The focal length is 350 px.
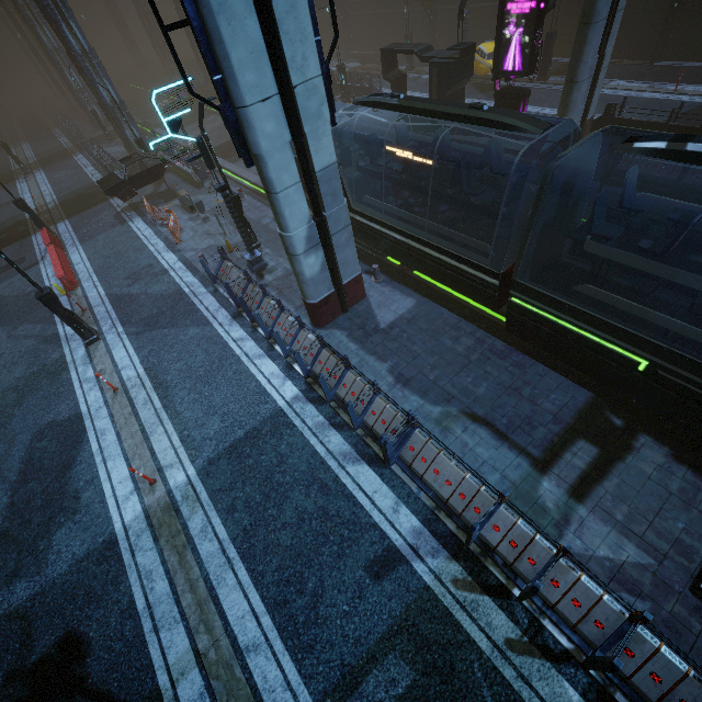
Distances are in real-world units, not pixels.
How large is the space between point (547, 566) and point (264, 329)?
9.62m

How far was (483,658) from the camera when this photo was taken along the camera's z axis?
6.14 m

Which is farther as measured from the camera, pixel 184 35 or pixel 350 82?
pixel 184 35

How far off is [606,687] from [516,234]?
9.98 m

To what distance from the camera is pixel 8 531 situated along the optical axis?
9.35 m

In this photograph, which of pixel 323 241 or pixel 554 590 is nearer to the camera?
pixel 554 590

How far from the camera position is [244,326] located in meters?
12.9

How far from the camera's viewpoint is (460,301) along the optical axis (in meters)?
13.0

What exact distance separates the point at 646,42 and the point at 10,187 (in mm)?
48010

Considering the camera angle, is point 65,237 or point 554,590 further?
point 65,237

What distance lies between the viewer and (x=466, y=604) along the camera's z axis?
6.65 meters

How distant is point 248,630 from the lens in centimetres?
702

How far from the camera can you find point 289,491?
8.66 metres

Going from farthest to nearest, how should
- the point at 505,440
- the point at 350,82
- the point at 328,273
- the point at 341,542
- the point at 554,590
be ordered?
1. the point at 350,82
2. the point at 328,273
3. the point at 505,440
4. the point at 341,542
5. the point at 554,590

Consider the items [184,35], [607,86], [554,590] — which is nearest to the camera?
[554,590]

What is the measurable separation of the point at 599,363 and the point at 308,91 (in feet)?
30.1

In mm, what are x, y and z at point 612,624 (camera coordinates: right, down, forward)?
(4236, 4431, 5684)

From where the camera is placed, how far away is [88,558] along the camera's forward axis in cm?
850

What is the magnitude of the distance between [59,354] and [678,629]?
63.2 ft

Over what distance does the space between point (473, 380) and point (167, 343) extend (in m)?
10.8

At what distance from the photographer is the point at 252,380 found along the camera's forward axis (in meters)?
11.2

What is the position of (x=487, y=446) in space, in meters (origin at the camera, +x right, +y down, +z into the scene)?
(3.30, 2.32, 8.48)

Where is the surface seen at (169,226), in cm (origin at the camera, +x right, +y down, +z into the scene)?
(-883, -606, 1708)
